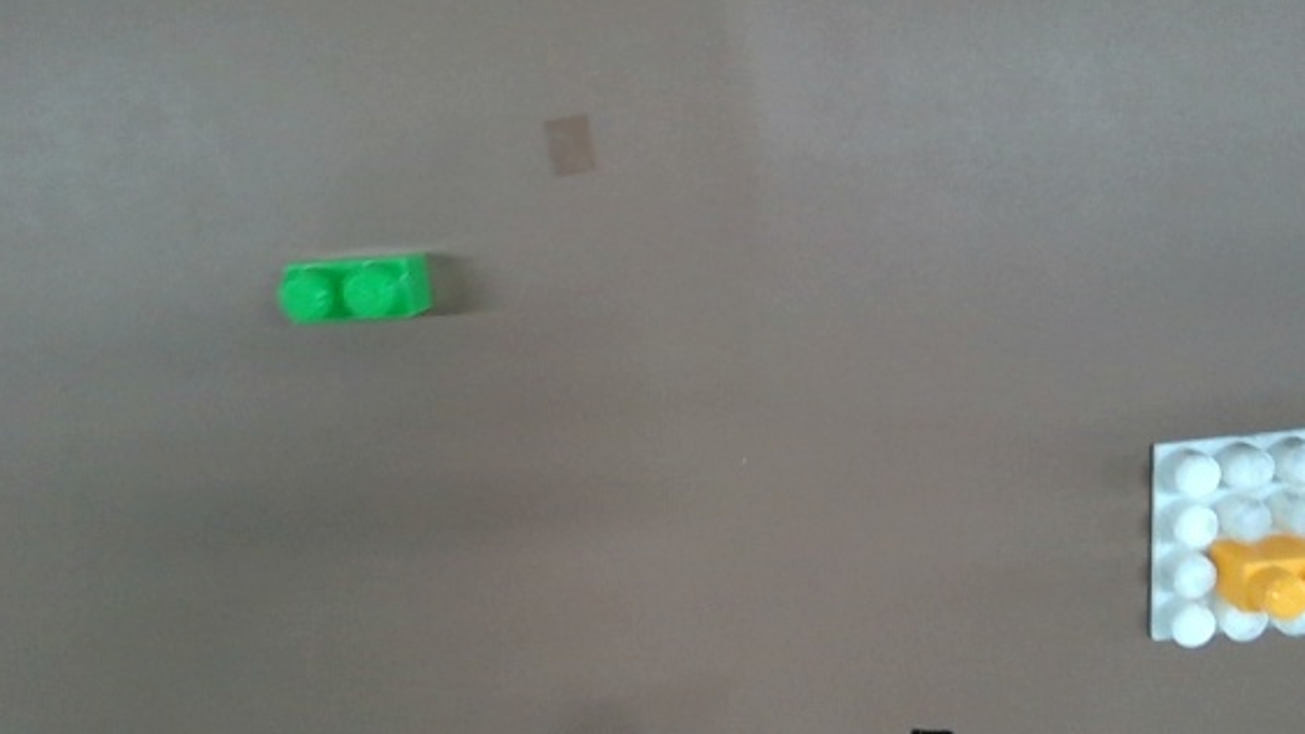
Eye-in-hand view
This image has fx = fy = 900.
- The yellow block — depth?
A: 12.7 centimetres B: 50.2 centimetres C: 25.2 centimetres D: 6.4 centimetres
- B
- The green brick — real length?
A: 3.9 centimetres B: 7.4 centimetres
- B
